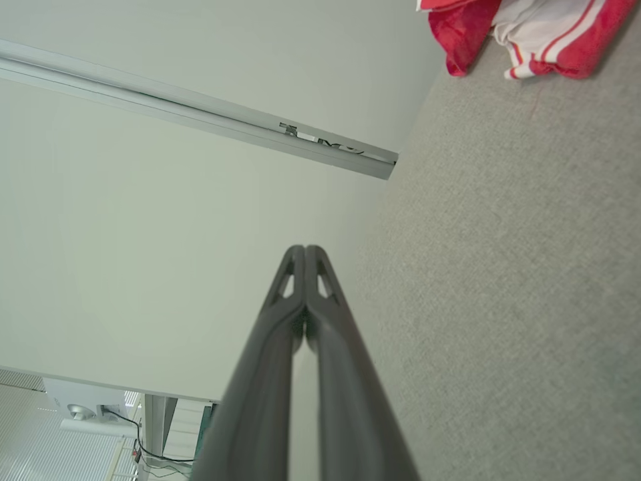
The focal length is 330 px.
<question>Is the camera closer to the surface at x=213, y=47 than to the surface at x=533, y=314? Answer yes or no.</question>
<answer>no</answer>
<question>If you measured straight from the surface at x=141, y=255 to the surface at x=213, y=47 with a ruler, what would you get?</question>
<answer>53.6 centimetres</answer>
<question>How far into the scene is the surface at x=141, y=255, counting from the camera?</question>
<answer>82.7 centimetres</answer>
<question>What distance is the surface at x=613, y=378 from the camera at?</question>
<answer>13.2 centimetres</answer>
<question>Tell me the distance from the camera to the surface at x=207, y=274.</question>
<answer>87.0 centimetres</answer>
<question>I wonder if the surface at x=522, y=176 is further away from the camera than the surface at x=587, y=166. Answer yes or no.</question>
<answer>yes</answer>
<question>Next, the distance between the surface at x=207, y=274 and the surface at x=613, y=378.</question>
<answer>85.0 centimetres</answer>
